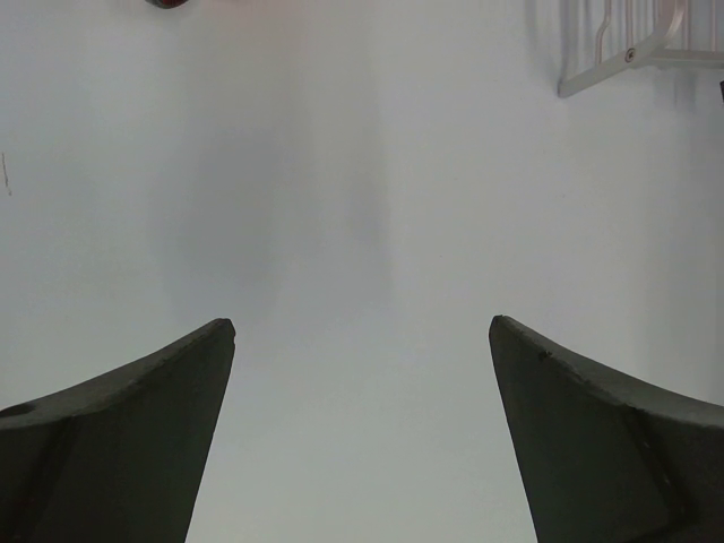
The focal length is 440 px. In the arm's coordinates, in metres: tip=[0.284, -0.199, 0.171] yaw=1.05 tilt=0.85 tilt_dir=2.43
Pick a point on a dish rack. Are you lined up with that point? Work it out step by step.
Dish rack: pixel (668, 25)
Where the gripper would land, going straight down: (314, 290)
Offset right in the picture ~ 0.188 m
Offset up in the picture ~ 0.152 m
Picture right, in the arm's axes = (cos(yaw), sin(yaw)) = (cos(1.05), sin(1.05)) = (0.498, 0.867)
Picture up, in the arm's axes = (-sin(yaw), cos(yaw)) = (-0.867, 0.498)
Move = offset right * picture right + offset up * picture up = 0.188 * (0.498, 0.867) + 0.152 * (-0.867, 0.498) = (-0.038, 0.239) m
Target = tip + move = (0.284, -0.199) + (-0.038, 0.239) = (0.246, 0.040) m
Distance to move = sqrt((-0.038)**2 + 0.239**2) = 0.242 m
Lined up (within 0.02 m)? 0.242 >= 0.02, so no
